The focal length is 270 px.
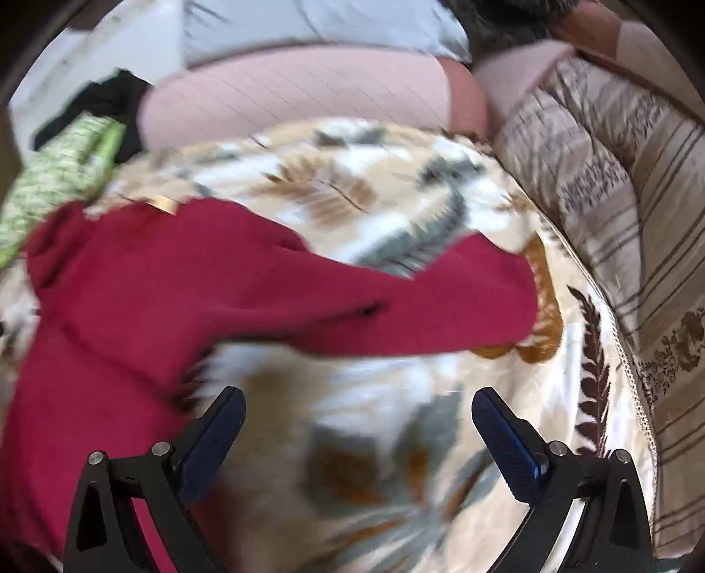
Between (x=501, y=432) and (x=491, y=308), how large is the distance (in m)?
0.116

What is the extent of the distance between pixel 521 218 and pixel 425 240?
0.151m

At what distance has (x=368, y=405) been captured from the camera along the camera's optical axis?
0.170m

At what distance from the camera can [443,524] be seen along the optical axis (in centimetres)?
12.3

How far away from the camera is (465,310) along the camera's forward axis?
0.570 feet

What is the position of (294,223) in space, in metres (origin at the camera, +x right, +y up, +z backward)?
(-0.064, 0.096, -0.275)

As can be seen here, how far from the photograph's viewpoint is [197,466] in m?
0.065

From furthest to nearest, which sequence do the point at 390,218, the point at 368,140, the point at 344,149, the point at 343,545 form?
the point at 368,140
the point at 344,149
the point at 390,218
the point at 343,545

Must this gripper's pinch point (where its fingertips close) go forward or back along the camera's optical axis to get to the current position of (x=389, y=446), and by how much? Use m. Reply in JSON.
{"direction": "forward", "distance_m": 0.025}

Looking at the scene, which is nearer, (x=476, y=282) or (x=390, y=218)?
(x=476, y=282)

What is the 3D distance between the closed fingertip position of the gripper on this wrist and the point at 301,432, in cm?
6.0

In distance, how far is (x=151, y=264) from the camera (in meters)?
0.230

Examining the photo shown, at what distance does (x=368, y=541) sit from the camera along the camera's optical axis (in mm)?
119

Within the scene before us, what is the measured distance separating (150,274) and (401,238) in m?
0.255

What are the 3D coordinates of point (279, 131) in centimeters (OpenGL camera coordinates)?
(-12.6, 30.5, -37.1)

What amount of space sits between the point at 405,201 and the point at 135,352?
0.295 metres

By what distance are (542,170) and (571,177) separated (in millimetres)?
53

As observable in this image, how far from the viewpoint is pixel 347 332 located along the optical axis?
6.41 inches

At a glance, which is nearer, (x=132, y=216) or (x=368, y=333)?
(x=368, y=333)

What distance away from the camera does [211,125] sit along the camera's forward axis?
1.184 feet

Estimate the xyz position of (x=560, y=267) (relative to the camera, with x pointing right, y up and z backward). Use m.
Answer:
(0.225, 0.050, -0.232)

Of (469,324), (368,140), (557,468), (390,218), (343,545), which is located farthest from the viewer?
(368,140)

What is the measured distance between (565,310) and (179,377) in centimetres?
33.4

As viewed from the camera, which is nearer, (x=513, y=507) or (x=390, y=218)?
(x=513, y=507)

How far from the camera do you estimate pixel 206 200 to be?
29.1 centimetres

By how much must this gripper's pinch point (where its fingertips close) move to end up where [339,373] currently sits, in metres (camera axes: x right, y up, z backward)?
(-0.011, -0.004, -0.053)

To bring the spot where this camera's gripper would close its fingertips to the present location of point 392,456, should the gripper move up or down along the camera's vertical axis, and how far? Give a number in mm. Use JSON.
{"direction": "down", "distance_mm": 52}
